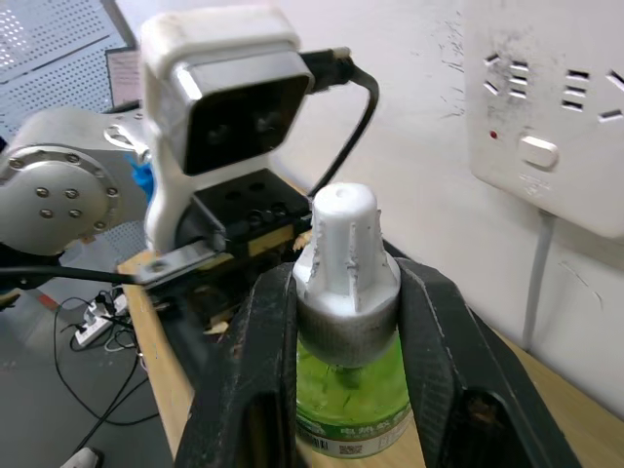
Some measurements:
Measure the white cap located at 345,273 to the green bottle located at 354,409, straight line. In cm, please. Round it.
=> 4
